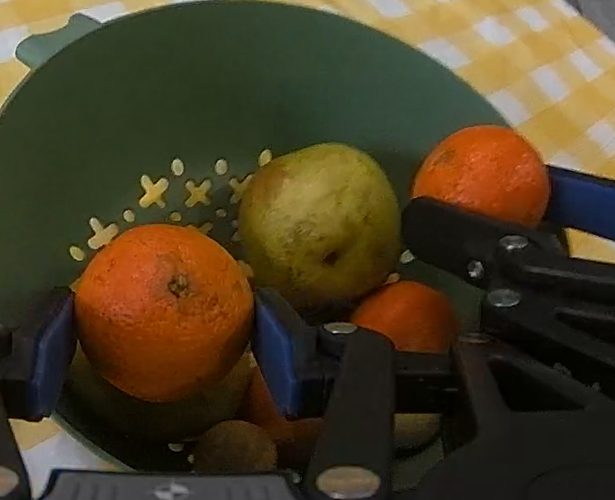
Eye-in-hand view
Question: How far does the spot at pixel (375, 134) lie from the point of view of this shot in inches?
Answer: 10.6 inches

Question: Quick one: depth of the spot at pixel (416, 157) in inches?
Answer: 10.4 inches

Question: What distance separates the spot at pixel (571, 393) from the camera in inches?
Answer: 3.3 inches

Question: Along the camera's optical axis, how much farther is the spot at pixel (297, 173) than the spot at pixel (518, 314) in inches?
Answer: 4.2 inches

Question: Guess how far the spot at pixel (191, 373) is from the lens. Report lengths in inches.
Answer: 5.3 inches

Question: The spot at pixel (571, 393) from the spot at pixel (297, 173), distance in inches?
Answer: 6.0 inches

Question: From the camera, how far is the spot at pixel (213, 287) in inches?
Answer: 5.3 inches

